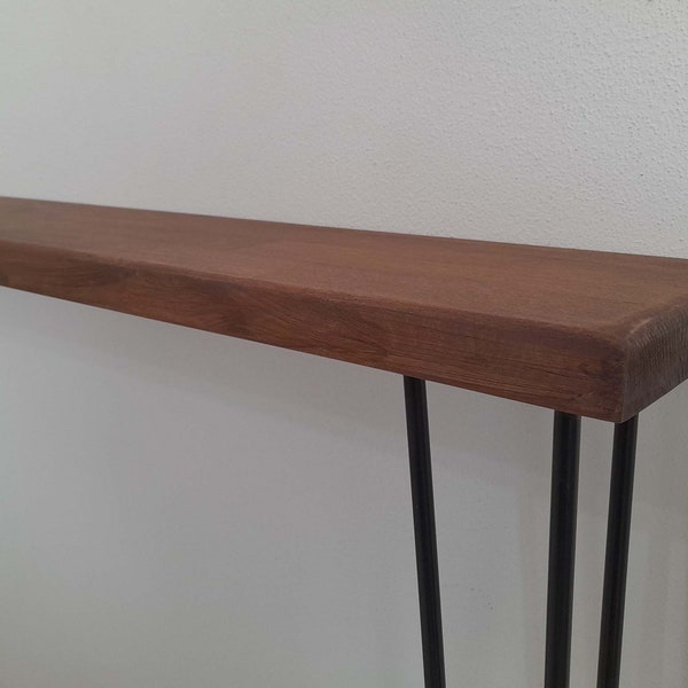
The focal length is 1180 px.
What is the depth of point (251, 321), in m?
0.598
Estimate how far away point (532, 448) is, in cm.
73.5
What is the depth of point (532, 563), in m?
0.767
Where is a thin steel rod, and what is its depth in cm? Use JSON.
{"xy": [561, 549], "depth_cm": 58.1}
